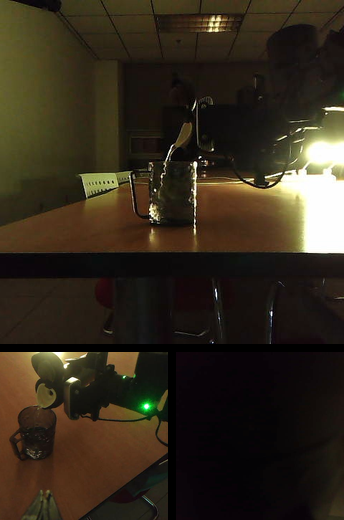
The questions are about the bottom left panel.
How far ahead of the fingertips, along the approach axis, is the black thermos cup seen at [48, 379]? 24.3 cm
